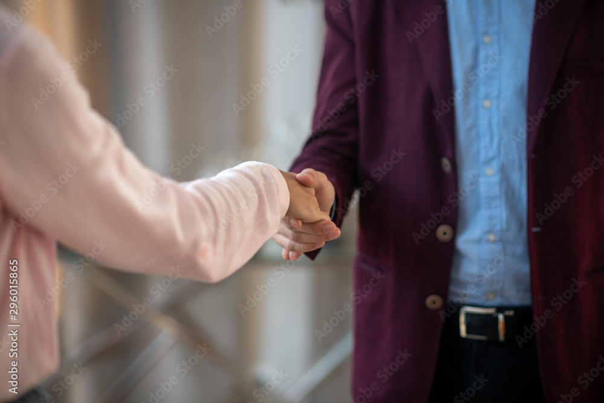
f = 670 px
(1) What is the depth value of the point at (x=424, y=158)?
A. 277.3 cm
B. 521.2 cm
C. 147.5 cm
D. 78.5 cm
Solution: D. 78.5 cm
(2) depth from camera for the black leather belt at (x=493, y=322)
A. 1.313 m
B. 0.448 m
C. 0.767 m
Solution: C. 0.767 m
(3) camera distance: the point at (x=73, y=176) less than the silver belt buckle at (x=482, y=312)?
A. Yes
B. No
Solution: A. Yes
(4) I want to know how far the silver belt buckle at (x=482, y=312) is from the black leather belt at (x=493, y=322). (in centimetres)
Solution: 1.6 cm
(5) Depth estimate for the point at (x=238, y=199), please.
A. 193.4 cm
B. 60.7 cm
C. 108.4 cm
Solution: B. 60.7 cm
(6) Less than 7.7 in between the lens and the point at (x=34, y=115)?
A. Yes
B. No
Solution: B. No
